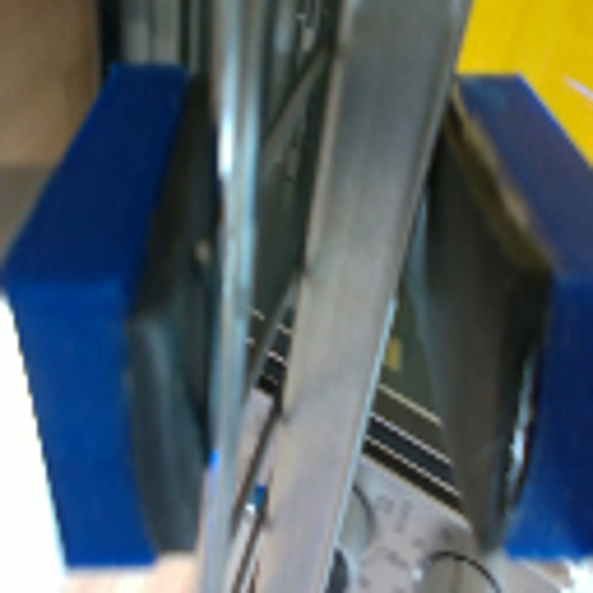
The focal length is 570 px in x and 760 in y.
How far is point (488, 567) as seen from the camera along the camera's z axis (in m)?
0.23

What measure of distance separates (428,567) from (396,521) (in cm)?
1.9

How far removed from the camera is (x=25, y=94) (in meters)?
0.18

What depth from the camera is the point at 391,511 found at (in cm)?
24.5

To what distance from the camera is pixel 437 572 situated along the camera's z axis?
0.24 metres

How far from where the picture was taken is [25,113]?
0.19 meters

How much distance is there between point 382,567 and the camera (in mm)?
256

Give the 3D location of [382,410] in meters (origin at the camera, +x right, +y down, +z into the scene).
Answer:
(0.035, 0.036, 0.238)

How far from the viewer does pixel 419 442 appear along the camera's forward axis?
233 mm

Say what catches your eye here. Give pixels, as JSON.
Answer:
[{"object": "yellow dish", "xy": [530, 34]}]

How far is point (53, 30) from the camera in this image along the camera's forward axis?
19.1 centimetres

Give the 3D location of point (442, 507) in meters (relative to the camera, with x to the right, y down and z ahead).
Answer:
(0.059, 0.065, 0.234)
